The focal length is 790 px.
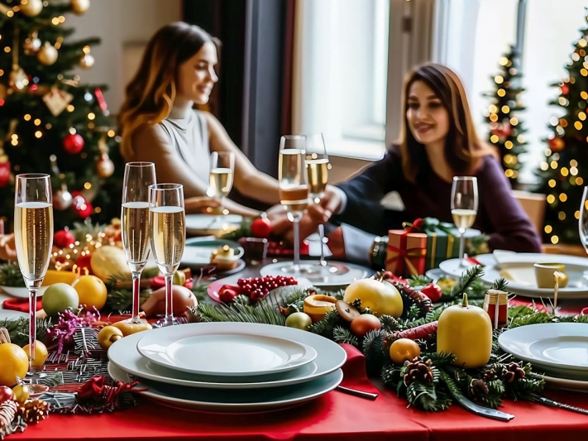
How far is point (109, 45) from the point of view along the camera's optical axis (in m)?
4.57

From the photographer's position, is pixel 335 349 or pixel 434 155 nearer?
pixel 335 349

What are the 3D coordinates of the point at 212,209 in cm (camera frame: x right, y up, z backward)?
(-23, 3, -226)

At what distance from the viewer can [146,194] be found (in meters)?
1.22

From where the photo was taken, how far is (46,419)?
36.4 inches

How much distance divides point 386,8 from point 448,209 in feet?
5.49

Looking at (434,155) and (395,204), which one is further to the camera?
(395,204)

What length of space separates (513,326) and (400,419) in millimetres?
354

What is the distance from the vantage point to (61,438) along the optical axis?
2.86 ft

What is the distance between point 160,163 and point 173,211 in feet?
4.36

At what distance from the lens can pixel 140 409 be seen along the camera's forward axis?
0.95 metres

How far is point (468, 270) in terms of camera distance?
1.40 metres

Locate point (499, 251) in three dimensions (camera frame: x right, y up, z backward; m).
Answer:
(0.45, -0.07, -1.72)

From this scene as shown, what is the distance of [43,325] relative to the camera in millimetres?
1186

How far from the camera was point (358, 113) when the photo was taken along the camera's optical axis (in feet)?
13.7

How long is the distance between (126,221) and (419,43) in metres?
2.91

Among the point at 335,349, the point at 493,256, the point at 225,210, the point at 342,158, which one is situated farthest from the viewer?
the point at 342,158

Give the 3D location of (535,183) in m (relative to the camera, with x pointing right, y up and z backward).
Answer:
(1.26, 0.19, -4.15)

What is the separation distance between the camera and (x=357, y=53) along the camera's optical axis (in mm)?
4171

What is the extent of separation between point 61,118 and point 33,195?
306 centimetres

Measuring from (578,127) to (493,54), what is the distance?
62 centimetres

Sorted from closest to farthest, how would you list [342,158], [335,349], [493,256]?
[335,349] → [493,256] → [342,158]

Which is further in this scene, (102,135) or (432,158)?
(102,135)
